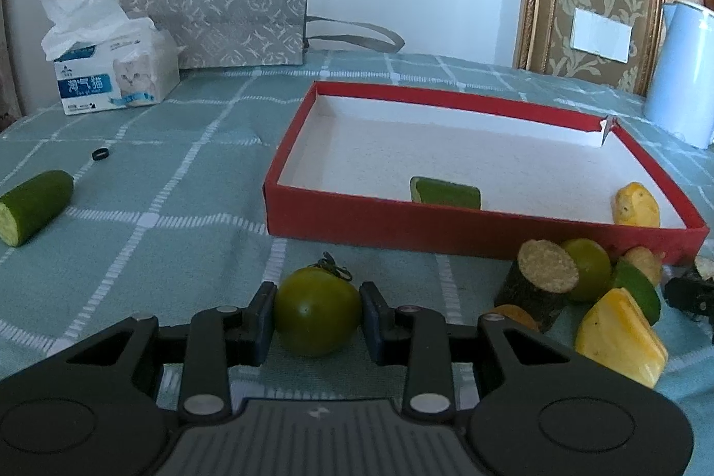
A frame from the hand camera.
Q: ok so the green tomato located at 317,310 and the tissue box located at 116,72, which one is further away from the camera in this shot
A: The tissue box
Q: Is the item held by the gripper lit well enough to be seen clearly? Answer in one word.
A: Yes
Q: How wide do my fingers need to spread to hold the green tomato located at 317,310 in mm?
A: About 32mm
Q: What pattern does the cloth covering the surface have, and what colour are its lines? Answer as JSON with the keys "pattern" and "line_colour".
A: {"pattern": "checked", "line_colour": "white"}
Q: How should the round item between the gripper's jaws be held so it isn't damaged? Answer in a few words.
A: Gently, without squeezing hard
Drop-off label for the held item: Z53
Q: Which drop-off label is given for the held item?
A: The drop-off label for the held item is Z53.
